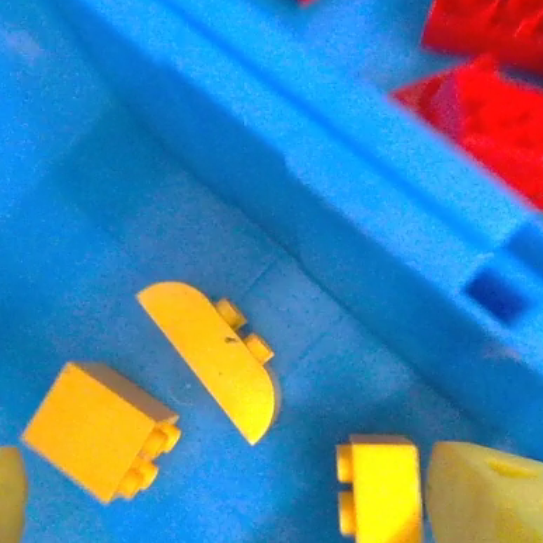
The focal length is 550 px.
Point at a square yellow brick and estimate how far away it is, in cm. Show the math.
Location: (97, 425)
Endpoints: (48, 393), (157, 471)
Span in the image = sqrt((157 - 48)**2 + (471 - 393)**2) = 134 px
Physical span ~ 5.0 cm
Depth = focal length * physical span / span in the image = 550 * 5.0 / 134 = 20.5 cm
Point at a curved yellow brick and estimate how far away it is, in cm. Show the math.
Location: (199, 327)
Endpoints: (170, 282), (275, 416)
Span in the image = sqrt((275 - 170)**2 + (416 - 282)**2) = 170 px
Physical span ~ 5.7 cm
Depth = focal length * physical span / span in the image = 550 * 5.7 / 170 = 18.4 cm
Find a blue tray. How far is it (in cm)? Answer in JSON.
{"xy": [16, 131], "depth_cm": 21.1}
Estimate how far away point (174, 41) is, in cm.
12.1
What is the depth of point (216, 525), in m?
0.205
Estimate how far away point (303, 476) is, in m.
0.202
